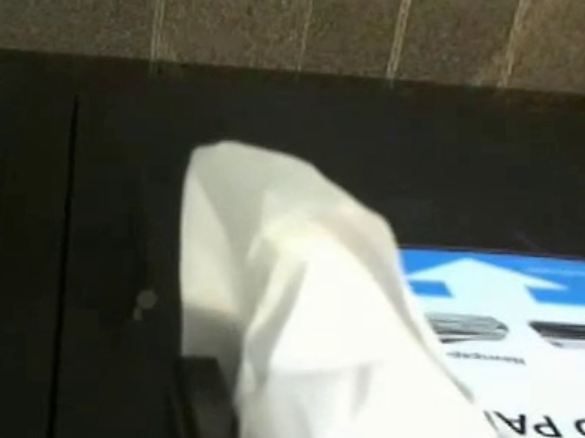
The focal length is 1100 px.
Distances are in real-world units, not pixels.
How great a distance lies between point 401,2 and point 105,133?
36.1cm

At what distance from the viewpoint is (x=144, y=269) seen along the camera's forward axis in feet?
1.96

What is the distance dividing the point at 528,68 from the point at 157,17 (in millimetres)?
344

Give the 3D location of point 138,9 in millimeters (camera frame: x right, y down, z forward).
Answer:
(-141, -192, 1009)

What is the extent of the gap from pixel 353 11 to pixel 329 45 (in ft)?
0.12

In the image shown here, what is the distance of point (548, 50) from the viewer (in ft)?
3.56

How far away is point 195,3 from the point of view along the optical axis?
101.4cm

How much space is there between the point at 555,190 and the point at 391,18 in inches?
11.34

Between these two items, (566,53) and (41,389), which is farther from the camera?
(566,53)

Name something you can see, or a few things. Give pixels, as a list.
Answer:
- crumpled paper (320,332)

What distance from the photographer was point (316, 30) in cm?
104.3

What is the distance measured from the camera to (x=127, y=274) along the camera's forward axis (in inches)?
23.18

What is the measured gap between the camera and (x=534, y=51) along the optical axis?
108.2cm

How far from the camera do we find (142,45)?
1.02m

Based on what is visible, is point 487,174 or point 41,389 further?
point 487,174

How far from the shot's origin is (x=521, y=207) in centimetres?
78.4

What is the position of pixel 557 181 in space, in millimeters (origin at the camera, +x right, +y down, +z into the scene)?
(182, -25, 843)
